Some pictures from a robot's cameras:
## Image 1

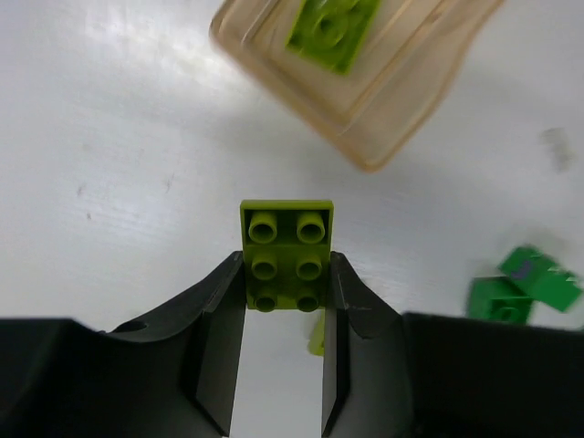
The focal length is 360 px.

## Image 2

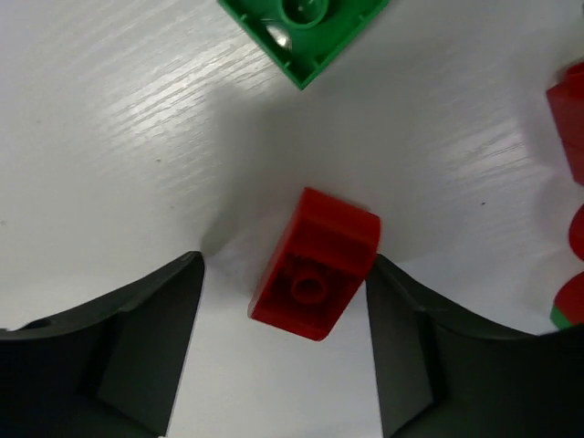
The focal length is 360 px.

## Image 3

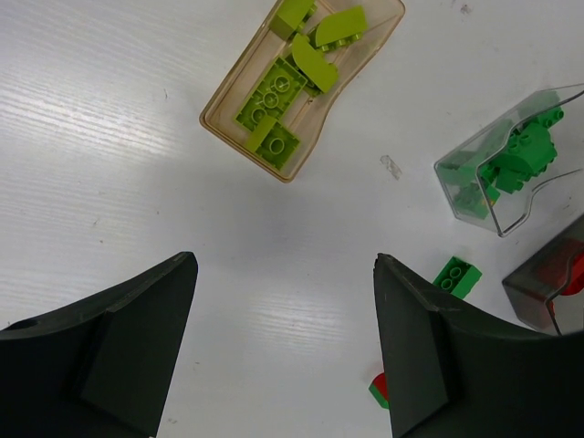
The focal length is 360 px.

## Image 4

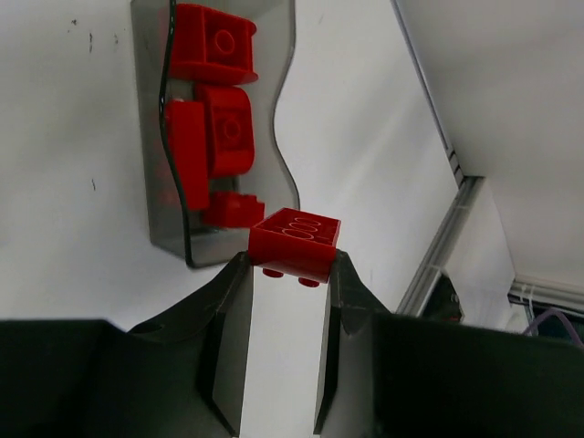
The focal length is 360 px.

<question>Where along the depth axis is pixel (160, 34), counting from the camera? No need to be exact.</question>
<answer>Close to 222 millimeters.</answer>
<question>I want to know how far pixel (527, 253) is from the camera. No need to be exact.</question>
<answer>Pixel (527, 253) sits about 652 millimeters away.</answer>
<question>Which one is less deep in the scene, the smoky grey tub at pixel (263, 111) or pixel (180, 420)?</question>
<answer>Pixel (180, 420) is nearer.</answer>
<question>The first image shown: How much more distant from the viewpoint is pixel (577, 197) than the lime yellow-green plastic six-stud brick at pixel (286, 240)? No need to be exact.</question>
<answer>About 88 millimeters further away.</answer>
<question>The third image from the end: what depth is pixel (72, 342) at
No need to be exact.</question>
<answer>That's 64 millimeters.</answer>
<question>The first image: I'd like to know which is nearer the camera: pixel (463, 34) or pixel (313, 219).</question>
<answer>Pixel (313, 219) is closer.</answer>
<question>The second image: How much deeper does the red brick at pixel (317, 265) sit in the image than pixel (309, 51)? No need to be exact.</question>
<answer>34 millimeters more distance.</answer>
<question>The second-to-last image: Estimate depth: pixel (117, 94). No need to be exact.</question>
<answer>I'd estimate 281 millimeters.</answer>
